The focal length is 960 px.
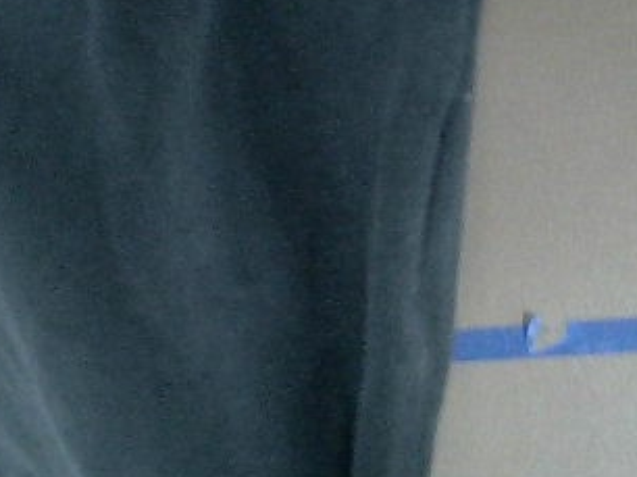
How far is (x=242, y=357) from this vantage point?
0.240m

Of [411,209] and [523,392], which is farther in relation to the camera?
[523,392]

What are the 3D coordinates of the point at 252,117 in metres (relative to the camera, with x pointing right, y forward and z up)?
(-0.016, 0.238, 0.030)

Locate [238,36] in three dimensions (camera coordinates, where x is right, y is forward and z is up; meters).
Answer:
(-0.020, 0.234, 0.049)

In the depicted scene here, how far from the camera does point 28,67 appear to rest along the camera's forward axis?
242 mm

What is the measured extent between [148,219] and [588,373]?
120 mm

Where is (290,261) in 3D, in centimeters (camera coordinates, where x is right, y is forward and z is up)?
(-0.7, 24.4, -0.6)

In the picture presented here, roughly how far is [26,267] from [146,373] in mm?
42

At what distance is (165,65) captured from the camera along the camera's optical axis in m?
0.235

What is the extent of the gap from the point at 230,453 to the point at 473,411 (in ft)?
0.242

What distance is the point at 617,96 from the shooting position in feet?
0.753

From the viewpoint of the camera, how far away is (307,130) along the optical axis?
0.242 m

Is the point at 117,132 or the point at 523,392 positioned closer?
the point at 117,132

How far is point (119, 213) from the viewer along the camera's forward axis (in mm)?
243

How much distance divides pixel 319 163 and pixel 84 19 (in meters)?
0.069

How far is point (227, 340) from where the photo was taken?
0.787 ft

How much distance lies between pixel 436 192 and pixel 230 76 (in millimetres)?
58

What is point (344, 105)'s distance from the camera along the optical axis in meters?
0.241

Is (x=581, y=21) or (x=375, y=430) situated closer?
(x=581, y=21)

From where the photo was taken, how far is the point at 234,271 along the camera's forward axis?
9.46 inches

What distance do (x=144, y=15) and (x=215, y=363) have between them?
87 millimetres
